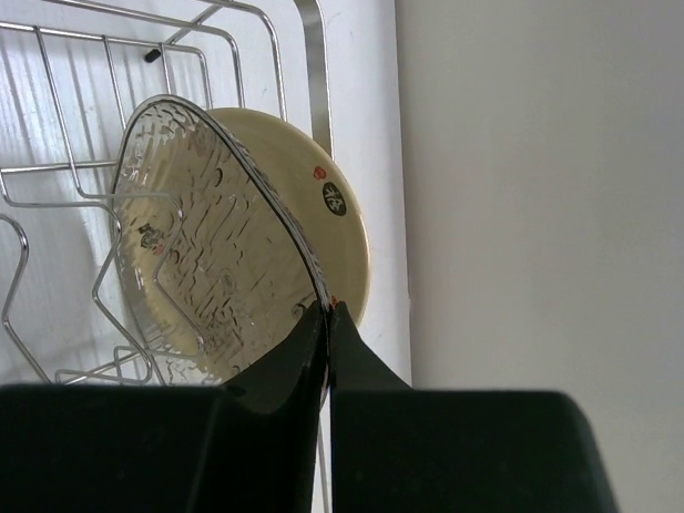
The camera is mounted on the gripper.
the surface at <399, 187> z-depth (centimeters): 51.0
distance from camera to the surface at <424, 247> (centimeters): 53.3
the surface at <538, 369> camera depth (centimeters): 47.8
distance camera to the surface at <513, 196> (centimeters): 44.7
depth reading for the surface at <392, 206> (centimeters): 50.3
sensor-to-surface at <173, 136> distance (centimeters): 17.6
